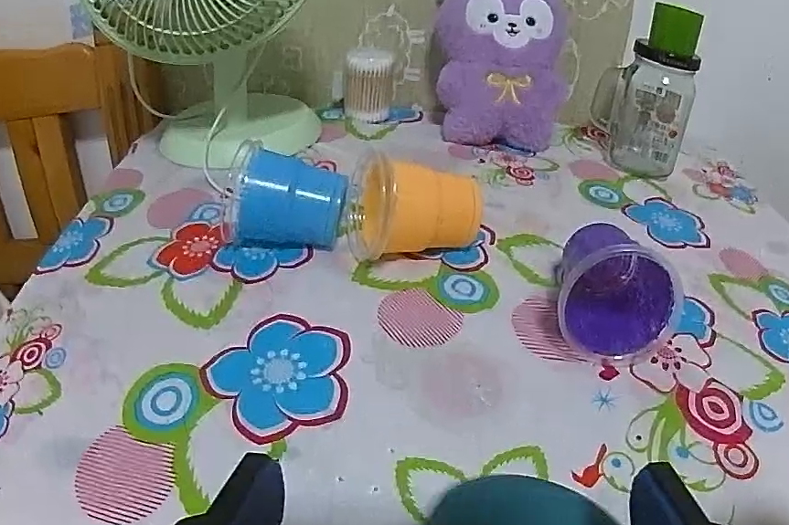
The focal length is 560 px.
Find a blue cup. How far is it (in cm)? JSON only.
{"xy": [287, 202], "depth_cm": 36.8}
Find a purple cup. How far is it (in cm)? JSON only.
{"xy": [616, 298], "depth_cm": 38.4}
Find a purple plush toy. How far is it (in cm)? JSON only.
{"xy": [506, 42], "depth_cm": 52.2}
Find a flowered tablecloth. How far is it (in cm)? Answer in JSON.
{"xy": [301, 480], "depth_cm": 25.6}
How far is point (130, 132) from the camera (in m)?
0.578
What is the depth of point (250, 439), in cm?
27.0
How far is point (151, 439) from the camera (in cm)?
26.0
